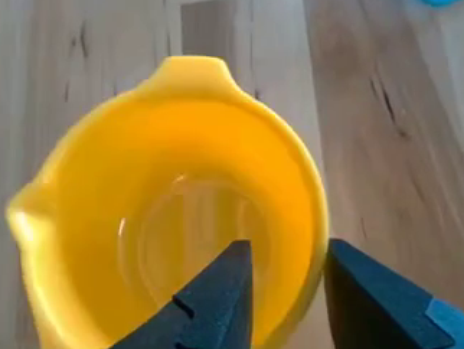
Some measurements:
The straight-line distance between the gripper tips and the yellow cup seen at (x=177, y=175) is 1.9in.
